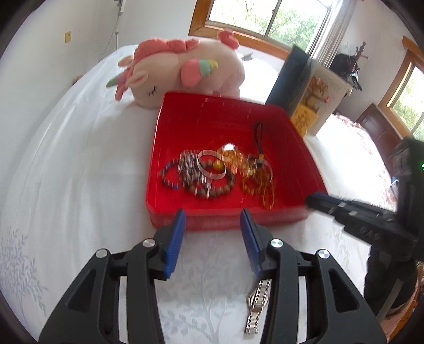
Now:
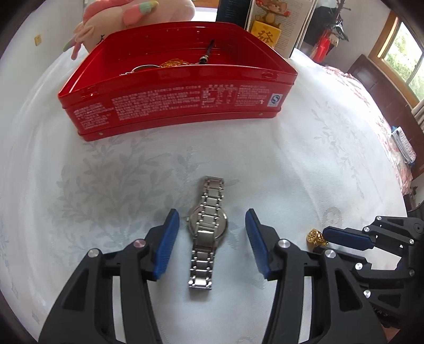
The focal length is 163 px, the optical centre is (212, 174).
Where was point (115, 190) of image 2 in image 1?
[198, 281]
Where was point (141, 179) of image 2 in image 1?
[217, 275]
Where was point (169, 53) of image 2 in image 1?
[221, 129]
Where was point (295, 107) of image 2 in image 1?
hidden
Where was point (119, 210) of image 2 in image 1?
[202, 295]
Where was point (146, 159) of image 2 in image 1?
[220, 259]
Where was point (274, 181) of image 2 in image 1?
hidden
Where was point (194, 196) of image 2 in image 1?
[251, 285]
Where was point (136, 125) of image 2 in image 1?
[211, 231]
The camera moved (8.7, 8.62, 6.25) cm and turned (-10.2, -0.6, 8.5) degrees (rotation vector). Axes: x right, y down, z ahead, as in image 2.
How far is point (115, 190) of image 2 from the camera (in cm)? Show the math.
In image 1: (198, 281)
Lens distortion: too large to triangulate
Depth by eye: about 12.5 cm
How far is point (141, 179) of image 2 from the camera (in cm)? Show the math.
In image 1: (217, 275)
Lens distortion: too large to triangulate
Depth by eye: about 13.3 cm
